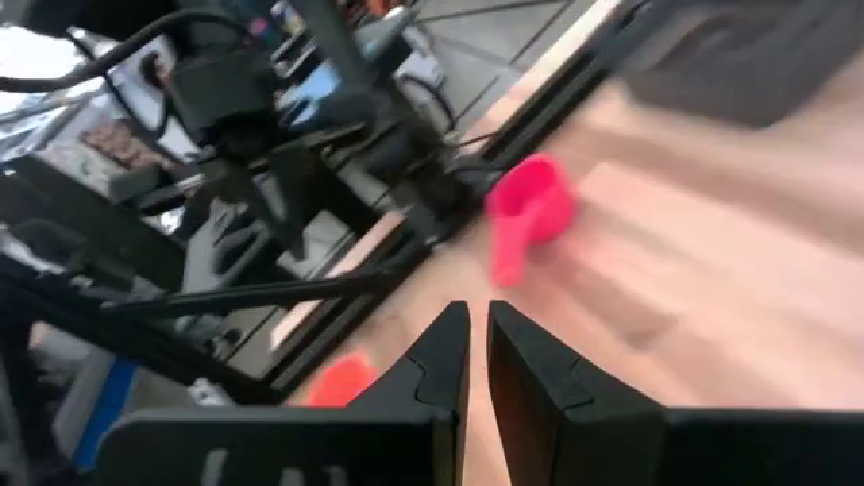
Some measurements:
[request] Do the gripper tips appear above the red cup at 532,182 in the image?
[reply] No.
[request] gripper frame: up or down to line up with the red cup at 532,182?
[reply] Down.
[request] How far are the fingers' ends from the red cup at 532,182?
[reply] Roughly 36.5 centimetres.
